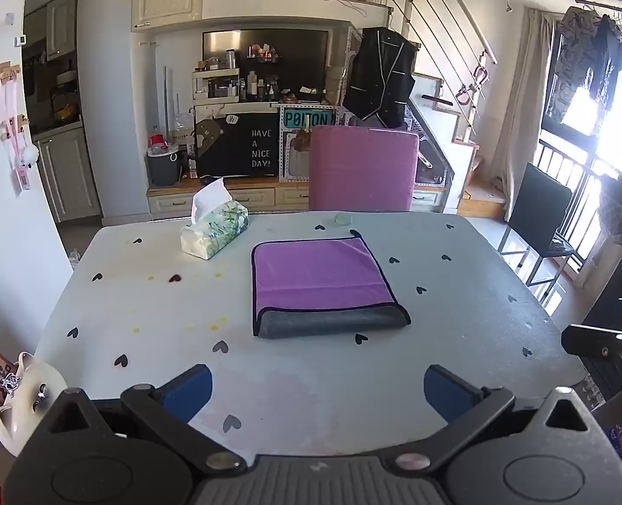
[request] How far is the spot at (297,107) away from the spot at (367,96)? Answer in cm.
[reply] I get 47 centimeters.
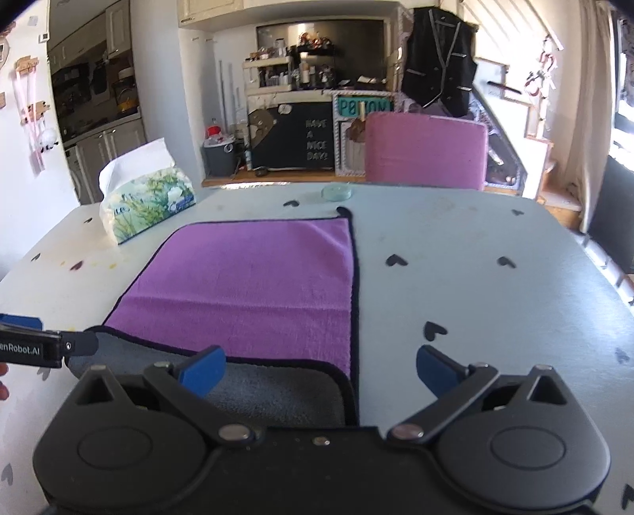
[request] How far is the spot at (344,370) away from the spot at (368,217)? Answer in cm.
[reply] I get 27 centimeters.
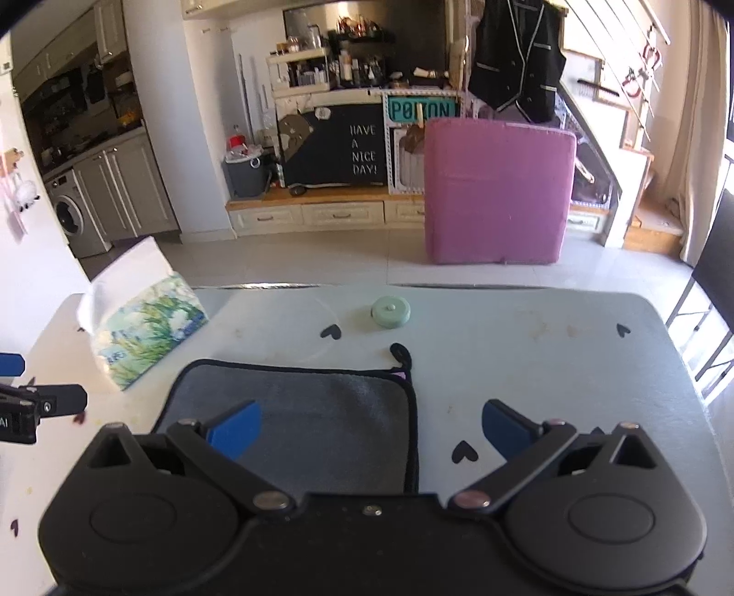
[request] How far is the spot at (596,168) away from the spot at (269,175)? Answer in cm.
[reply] I get 196 centimeters.
